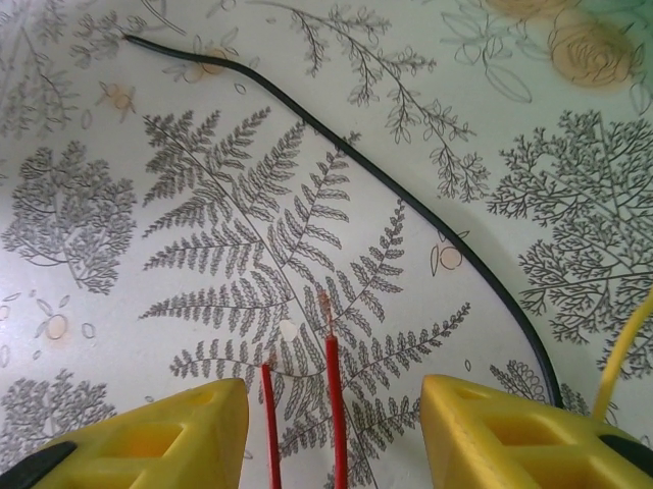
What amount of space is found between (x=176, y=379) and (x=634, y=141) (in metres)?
0.171

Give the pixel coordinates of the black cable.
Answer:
(408, 194)

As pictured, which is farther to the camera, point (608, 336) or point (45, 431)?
point (45, 431)

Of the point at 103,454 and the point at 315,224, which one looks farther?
the point at 315,224

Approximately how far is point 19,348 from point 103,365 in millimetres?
36

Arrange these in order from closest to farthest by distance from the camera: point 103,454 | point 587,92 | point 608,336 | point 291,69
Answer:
point 103,454 → point 608,336 → point 587,92 → point 291,69

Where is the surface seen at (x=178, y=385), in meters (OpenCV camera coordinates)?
(-0.051, 0.048, 0.133)

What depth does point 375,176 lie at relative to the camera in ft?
0.462

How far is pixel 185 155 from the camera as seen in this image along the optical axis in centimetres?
15.7

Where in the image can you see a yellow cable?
(622,357)

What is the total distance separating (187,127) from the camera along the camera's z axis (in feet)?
0.527

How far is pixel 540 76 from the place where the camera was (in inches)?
5.53

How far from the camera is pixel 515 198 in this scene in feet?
0.428

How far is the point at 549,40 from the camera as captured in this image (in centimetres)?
14.4

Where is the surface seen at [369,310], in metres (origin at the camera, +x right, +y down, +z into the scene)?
(0.013, 0.021, 0.129)

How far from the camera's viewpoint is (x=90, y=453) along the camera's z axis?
0.062 metres

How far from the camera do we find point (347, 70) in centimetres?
15.5

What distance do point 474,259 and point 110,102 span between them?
0.162 metres

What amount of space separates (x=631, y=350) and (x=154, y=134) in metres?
0.182
